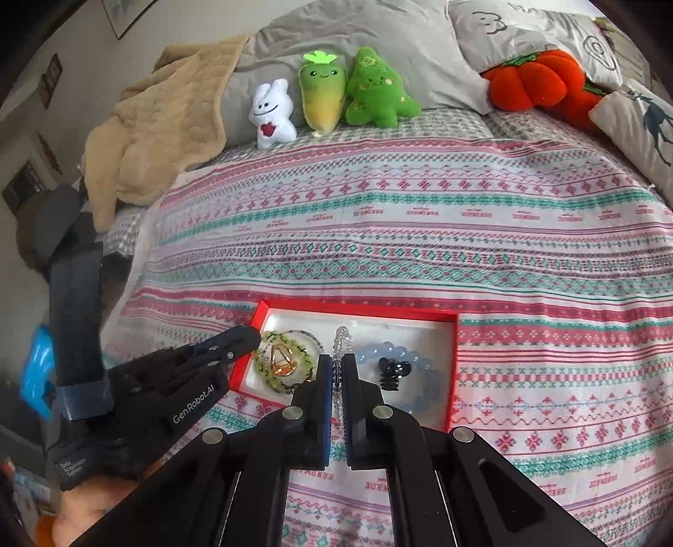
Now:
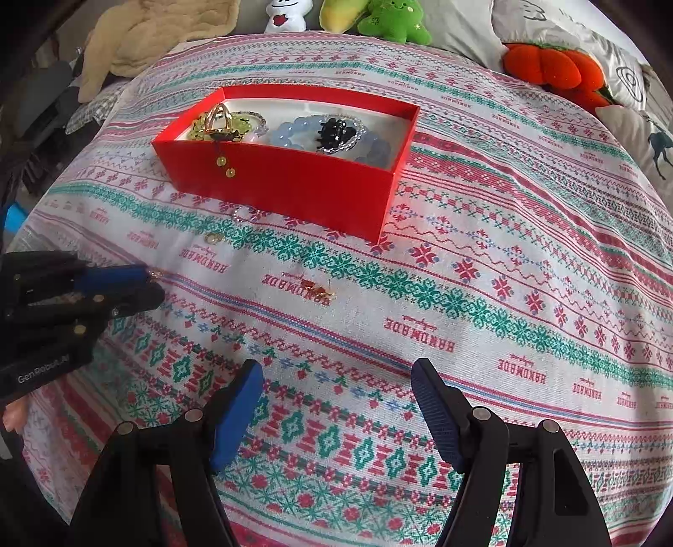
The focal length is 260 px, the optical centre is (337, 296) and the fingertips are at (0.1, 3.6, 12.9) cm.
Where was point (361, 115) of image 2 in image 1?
[408, 326]
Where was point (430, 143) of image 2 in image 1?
[468, 310]
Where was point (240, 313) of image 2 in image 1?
[354, 508]
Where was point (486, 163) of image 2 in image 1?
[519, 314]
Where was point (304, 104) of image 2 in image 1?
[352, 321]
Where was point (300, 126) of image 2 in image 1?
[360, 360]
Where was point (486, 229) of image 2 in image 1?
[522, 394]
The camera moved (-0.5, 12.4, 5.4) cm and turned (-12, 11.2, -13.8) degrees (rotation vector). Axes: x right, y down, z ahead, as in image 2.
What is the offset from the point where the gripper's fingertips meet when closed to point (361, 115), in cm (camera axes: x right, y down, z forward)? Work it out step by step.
In image 1: (408, 326)
Lens distortion: too large to triangulate
Estimated depth ≈ 15.6 cm
Right of the camera ≈ 1.8 cm
Down from the camera ≈ -13.2 cm
Offset = (right, down, depth) - fingertips = (1.8, -13.2, 15.6) - (0.1, 3.6, 12.9) = (1.7, -16.8, 2.7) cm
If I closed now, would that point be between the fingertips? no
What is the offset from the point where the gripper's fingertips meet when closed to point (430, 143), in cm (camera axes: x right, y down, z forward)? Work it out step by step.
In image 1: (468, 310)
Lens distortion: too large to triangulate
Estimated depth ≈ 19.1 cm
Right of the camera ≈ 8.2 cm
Down from the camera ≈ -13.5 cm
Offset = (right, down, depth) - fingertips = (8.2, -13.5, 19.1) - (0.1, 3.6, 12.9) = (8.1, -17.1, 6.2) cm
If I closed now, would that point be between the fingertips? no
